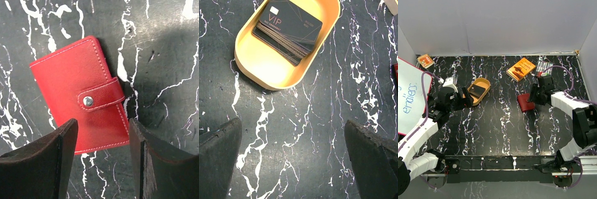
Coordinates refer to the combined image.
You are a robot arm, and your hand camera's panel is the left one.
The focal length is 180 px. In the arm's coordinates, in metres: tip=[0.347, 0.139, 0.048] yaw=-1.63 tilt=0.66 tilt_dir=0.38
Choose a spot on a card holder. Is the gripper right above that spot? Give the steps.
Card holder: pixel (80, 91)
Where the gripper would land: (108, 115)
Gap right in the image ≈ -0.025 m
Gap up in the image ≈ 0.022 m
Image right, in the arm's axes = (cos(yaw), sin(yaw)) = (cos(-1.63), sin(-1.63)) = (-0.059, -0.998)
Image up, in the arm's axes = (-sin(yaw), cos(yaw)) = (0.998, -0.059)
Move = gap right × image right + gap up × image up = -0.025 × (-0.059, -0.998) + 0.022 × (0.998, -0.059) = (0.023, 0.024) m
New position = tip + move = (0.347, 0.139) + (0.023, 0.024) = (0.370, 0.163) m
Length of the move = √(0.023² + 0.024²) = 0.033 m
Lined up (within 0.02 m)? 0.033 ≥ 0.02, so no
